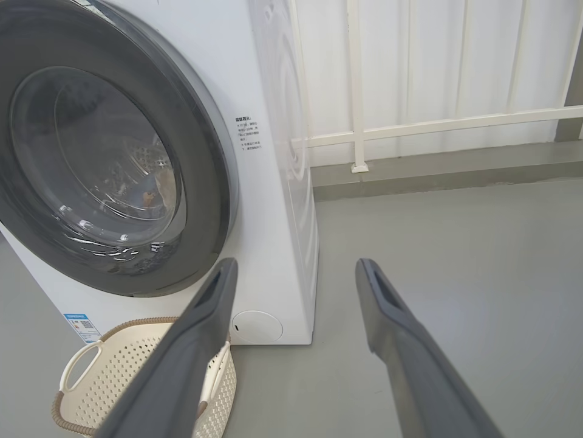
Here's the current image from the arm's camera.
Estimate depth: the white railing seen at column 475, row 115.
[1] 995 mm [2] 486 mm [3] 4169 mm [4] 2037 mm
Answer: 1
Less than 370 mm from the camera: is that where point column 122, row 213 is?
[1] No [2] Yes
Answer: 1
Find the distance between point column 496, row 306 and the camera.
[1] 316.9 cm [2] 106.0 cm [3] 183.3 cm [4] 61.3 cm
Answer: 4
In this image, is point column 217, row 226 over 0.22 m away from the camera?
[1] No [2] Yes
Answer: 2
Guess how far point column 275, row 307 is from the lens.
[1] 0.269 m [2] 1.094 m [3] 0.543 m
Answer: 3
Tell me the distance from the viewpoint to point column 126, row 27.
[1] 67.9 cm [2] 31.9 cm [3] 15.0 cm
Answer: 2
